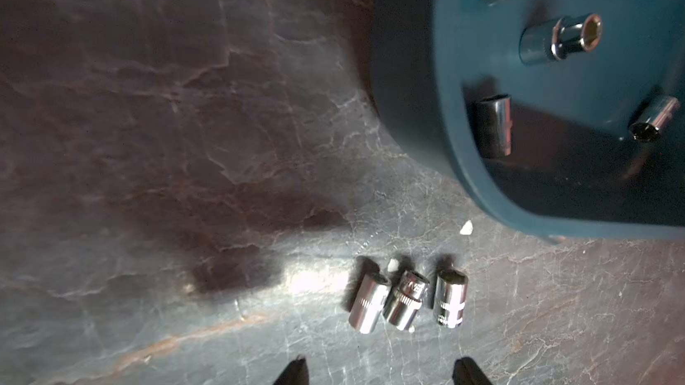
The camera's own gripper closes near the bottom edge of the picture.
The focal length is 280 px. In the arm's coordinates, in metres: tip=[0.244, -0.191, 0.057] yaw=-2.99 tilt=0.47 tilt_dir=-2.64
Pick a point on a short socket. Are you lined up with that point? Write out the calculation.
Short socket: at (374, 289)
Going straight down, the gripper lands at: (338, 296)
Offset right in the picture ≈ 0.013 m
Offset up in the picture ≈ 0.007 m
Picture right, in the arm's axes = (cos(yaw), sin(yaw)) = (cos(-2.99), sin(-2.99)) = (-0.989, -0.151)
Picture up, in the arm's axes = (-sin(yaw), cos(yaw)) = (0.151, -0.989)
Move = offset right × picture right + offset up × picture up = 0.013 × (-0.989, -0.151) + 0.007 × (0.151, -0.989) = (-0.012, -0.009) m
Goal = tip + move = (0.244, -0.191) + (-0.012, -0.009) = (0.232, -0.200) m
Length of the move = √((-0.012)² + (-0.009)²) = 0.015 m
Lined up (within 0.02 m)? 0.015 < 0.02, so yes
